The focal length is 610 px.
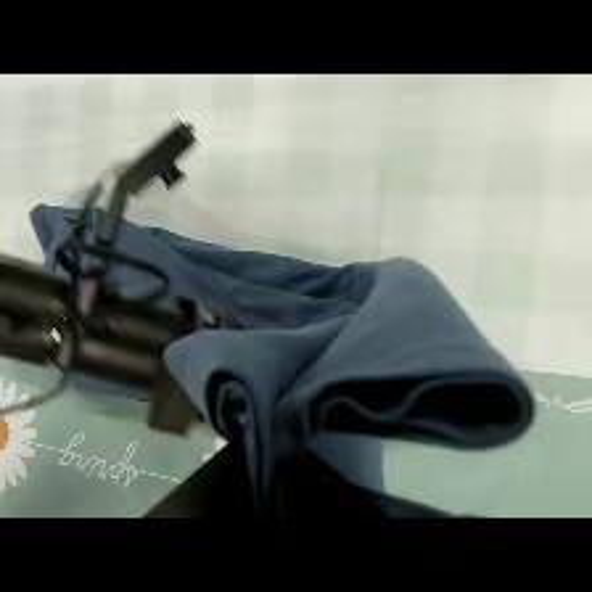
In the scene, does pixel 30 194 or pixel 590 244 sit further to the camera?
pixel 30 194

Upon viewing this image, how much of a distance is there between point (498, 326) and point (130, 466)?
0.345 meters

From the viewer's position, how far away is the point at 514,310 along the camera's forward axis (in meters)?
0.415

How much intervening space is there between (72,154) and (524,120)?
41.4 cm

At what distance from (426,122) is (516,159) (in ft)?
0.232

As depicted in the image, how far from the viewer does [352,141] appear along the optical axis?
47.3 cm

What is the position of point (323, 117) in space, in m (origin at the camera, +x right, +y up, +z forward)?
(0.053, 0.169, 0.486)

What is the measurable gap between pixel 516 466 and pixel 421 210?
0.192 m

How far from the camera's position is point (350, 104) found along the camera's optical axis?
0.476 m

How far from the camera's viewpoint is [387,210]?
1.500 ft

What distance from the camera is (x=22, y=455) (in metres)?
0.630

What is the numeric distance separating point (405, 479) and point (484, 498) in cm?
5.5

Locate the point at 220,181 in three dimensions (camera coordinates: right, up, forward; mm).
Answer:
(-32, 129, 526)

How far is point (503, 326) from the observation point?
0.418 metres

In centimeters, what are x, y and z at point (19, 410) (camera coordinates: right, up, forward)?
(-24.9, -8.6, 63.6)

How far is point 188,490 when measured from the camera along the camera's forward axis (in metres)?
0.144

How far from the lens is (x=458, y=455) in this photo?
42.9 cm

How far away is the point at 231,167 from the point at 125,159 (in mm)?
117

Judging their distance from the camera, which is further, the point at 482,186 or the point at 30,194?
the point at 30,194

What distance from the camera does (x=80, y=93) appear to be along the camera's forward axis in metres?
0.601
